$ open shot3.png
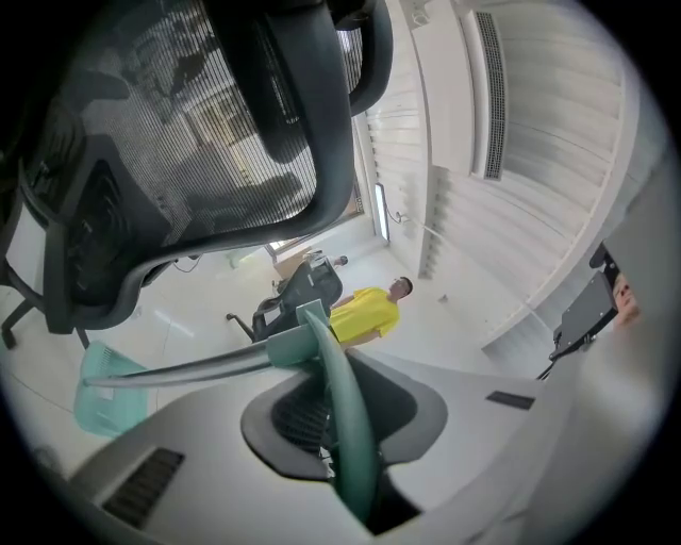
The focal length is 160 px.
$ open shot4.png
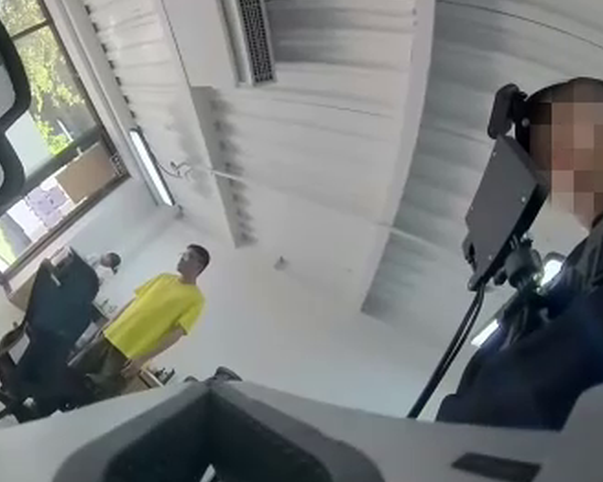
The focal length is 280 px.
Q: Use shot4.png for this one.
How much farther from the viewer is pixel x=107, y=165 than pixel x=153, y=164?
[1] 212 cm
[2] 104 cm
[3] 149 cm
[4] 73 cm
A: 4
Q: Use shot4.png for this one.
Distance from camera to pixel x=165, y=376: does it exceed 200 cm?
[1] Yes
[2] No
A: 1
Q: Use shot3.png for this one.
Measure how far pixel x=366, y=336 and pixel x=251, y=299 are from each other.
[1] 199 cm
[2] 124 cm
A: 1
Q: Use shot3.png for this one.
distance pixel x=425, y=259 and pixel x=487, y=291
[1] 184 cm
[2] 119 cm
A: 1
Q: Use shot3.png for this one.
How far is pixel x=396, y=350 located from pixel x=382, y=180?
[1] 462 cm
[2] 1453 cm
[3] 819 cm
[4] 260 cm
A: 1
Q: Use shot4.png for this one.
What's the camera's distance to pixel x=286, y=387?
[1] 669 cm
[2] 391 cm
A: 2
